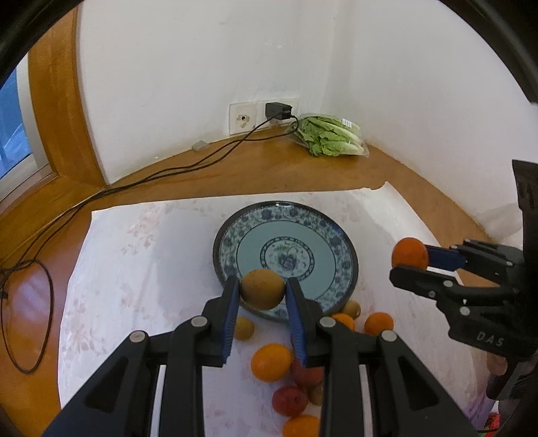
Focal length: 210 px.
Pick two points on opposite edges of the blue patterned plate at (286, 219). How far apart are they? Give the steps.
True size ≈ 17.8 cm
Opposite edges: (218, 231), (358, 272)
Size in the image = √((358 - 218)² + (272 - 231)²) = 146 px
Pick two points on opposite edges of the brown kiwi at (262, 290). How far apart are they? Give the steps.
True size ≈ 2.5 cm
Opposite edges: (262, 268), (262, 311)
Size in the image = 311 - 268 = 43 px
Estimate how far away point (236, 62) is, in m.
0.373
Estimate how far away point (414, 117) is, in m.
0.438
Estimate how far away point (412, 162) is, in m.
0.517
